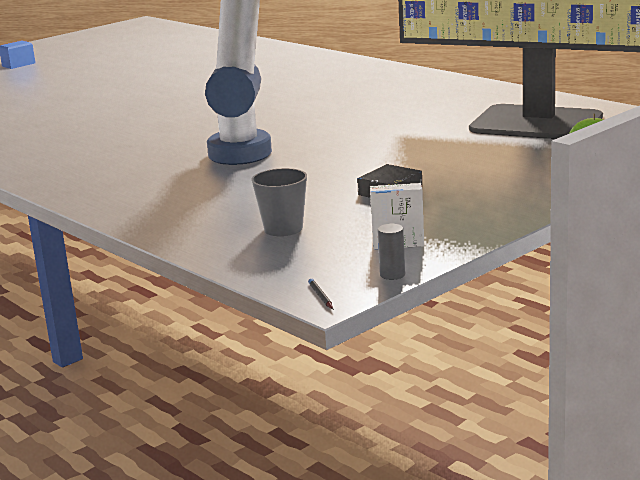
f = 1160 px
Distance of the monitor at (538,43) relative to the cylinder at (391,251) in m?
My estimate is 0.74 m.
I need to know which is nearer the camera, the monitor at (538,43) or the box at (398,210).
The box, by the look of it.
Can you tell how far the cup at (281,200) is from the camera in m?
It's about 1.69 m away.
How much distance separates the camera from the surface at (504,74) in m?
Estimated at 4.22 m.
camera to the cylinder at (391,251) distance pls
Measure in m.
About 1.54 m.
